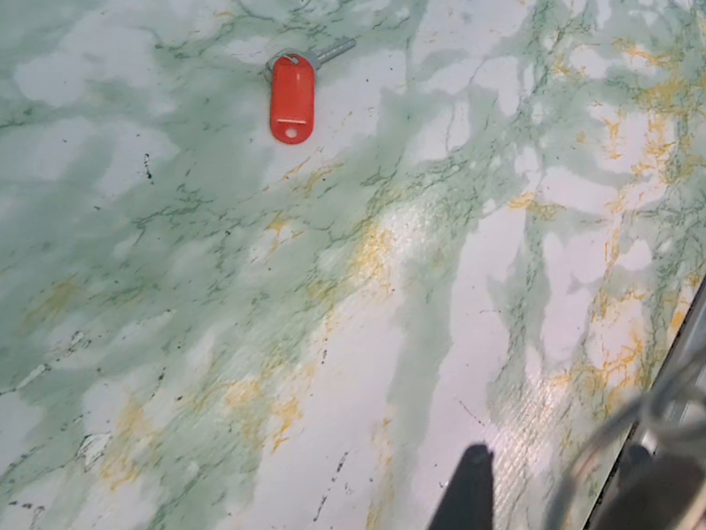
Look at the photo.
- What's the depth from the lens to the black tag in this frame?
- I don't see the black tag anywhere in the frame.
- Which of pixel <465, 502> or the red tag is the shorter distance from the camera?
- pixel <465, 502>
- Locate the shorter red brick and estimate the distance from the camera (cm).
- I don't see any shorter red brick in this image.
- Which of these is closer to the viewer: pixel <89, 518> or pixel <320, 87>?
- pixel <89, 518>
